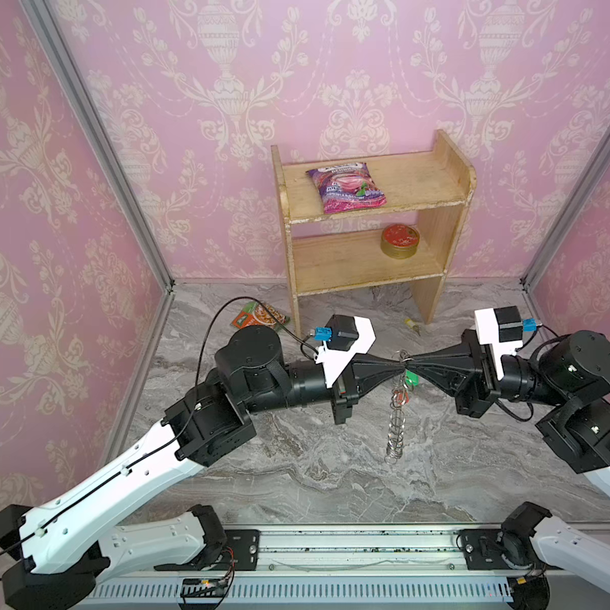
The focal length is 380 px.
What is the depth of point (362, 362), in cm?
47.5
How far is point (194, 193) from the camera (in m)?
1.03
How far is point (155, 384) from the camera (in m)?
0.99
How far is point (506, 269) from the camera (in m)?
1.25
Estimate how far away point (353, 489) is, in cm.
82.3
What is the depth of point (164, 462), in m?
0.41
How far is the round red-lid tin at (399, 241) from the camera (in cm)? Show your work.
Edge pixels: (381, 235), (417, 247)
Physical size ≈ 9.8 cm
Apparent size = √((417 − 381)² + (247 − 235)²) = 38 px
Depth = focal length × physical size / apparent size = 380 × 9.8 / 38 = 98.0 cm
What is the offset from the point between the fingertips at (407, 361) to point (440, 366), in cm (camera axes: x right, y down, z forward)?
3.8, 0.4, -1.7
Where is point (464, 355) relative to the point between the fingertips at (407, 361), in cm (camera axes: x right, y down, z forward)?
6.8, -1.1, -1.9
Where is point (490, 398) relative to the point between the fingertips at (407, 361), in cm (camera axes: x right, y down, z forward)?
8.9, 3.9, -4.4
